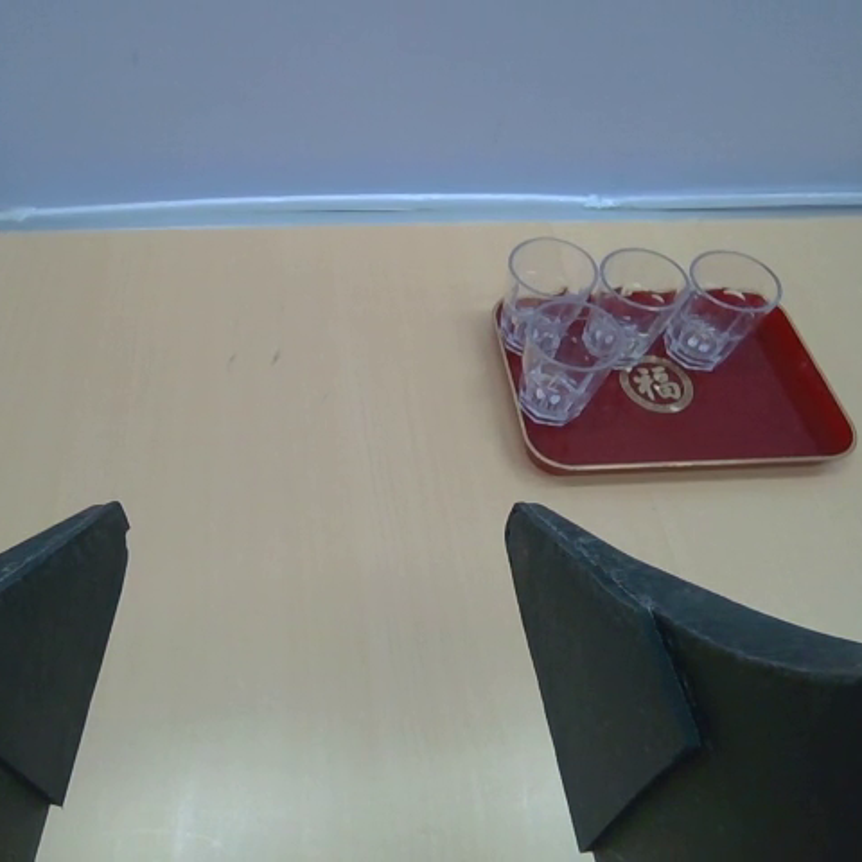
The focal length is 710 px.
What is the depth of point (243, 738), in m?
0.377
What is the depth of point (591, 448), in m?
0.492
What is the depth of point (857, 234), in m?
0.648
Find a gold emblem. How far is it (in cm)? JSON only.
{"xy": [656, 385], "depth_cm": 52.8}
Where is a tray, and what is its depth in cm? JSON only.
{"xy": [760, 412], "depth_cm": 51.5}
